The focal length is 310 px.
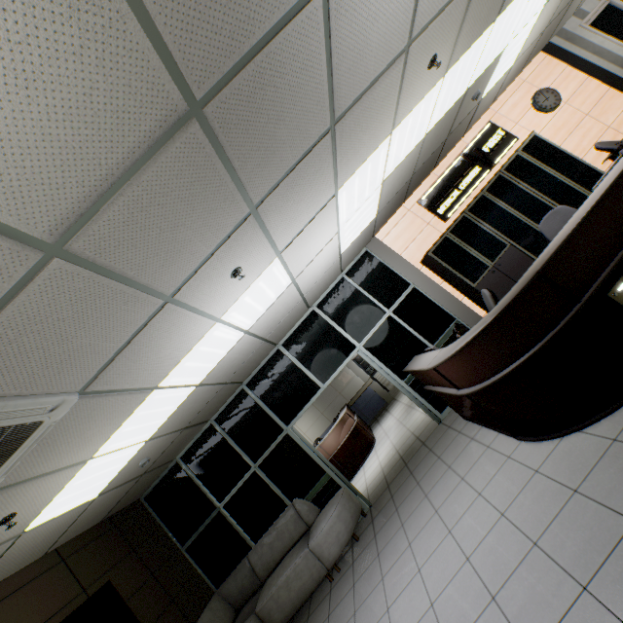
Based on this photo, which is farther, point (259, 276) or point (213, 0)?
point (259, 276)

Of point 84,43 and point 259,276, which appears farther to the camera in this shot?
point 259,276

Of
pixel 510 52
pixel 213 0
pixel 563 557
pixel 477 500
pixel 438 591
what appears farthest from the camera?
pixel 510 52

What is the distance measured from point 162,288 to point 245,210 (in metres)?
0.89

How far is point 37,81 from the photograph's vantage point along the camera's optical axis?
1084 millimetres

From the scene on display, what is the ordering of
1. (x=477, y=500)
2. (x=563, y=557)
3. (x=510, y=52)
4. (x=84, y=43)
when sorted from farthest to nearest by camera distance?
(x=510, y=52) > (x=477, y=500) > (x=563, y=557) > (x=84, y=43)

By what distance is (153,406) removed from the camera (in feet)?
12.0

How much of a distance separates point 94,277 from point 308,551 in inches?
200

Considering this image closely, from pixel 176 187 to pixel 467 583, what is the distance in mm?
3717

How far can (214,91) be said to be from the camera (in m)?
1.63

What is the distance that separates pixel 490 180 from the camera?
6.01 m

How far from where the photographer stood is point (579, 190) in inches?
228

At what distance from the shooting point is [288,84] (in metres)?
1.97

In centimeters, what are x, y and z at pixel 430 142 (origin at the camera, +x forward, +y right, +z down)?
(520, 199, -282)

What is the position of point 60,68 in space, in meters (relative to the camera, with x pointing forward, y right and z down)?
(1.11, -0.89, -0.86)

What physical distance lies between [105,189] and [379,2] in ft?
7.11

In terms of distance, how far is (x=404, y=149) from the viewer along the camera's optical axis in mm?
4430

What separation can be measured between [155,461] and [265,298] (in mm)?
3566

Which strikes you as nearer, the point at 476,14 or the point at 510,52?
the point at 476,14

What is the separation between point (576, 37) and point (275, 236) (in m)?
9.18

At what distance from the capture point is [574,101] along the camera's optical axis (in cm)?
673

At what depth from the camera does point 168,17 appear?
1253 millimetres

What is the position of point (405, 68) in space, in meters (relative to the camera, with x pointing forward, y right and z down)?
(2.96, 0.89, -2.31)
